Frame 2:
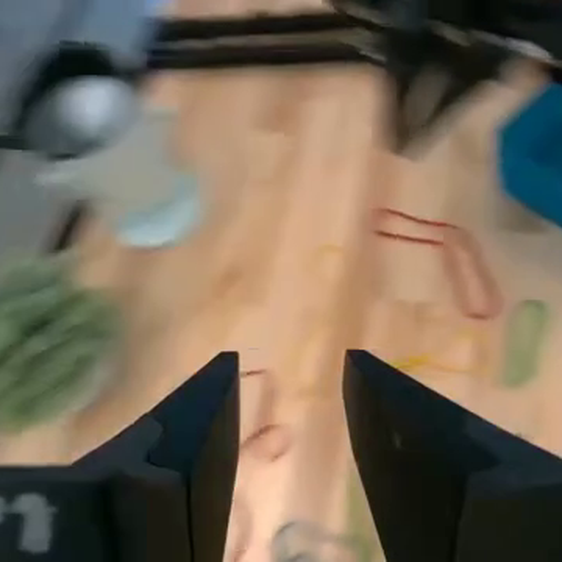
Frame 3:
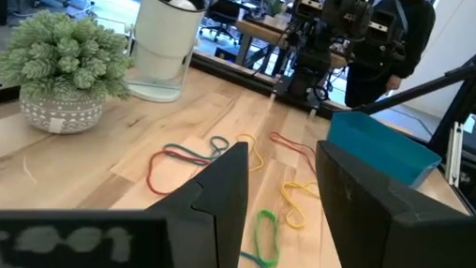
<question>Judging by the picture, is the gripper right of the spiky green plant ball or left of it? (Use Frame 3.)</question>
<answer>right</answer>
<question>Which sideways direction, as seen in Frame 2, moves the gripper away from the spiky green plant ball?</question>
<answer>right</answer>
